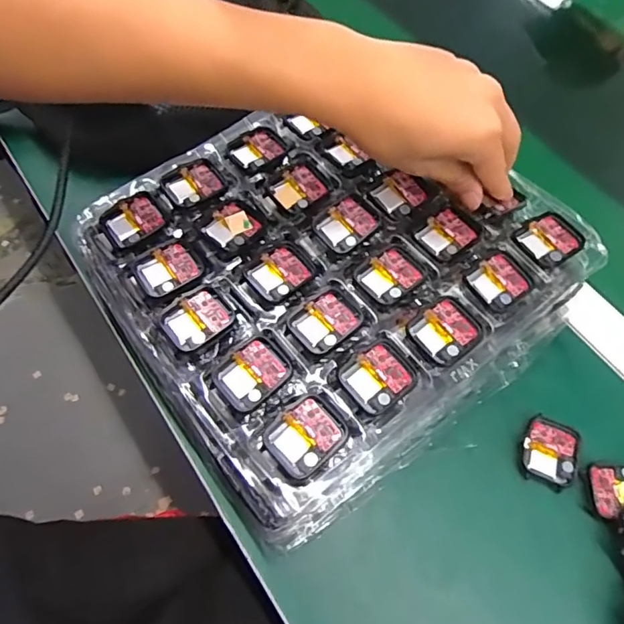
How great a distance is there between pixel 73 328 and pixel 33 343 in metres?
0.093

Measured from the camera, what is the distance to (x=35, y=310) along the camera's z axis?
1194 millimetres

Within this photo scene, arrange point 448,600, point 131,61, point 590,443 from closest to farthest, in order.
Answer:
point 131,61, point 448,600, point 590,443

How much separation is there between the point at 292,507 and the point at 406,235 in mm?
197

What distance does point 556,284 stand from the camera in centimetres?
35.1

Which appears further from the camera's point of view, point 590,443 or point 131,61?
point 590,443

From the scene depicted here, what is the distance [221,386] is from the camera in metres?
0.313

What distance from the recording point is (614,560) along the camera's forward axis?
331 mm

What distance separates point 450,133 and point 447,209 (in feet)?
0.257

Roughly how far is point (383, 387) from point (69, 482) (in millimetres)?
946

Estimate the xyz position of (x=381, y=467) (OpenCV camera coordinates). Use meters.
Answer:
(0.046, 0.103, 0.341)

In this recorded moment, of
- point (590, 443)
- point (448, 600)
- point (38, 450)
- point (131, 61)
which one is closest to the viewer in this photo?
point (131, 61)

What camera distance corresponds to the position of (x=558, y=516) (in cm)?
34.1

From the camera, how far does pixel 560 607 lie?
31.9cm

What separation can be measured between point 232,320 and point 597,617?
29.4 centimetres

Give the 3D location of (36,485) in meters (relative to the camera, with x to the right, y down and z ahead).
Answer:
(-0.554, 0.349, 1.031)

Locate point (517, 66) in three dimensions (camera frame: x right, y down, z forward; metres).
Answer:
(0.446, -0.533, 1.114)

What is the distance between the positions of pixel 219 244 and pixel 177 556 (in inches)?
11.89

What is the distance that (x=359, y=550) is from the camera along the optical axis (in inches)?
13.60

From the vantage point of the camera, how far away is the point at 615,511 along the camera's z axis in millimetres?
338

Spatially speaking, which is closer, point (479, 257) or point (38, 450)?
point (479, 257)

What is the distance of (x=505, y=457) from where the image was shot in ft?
1.177
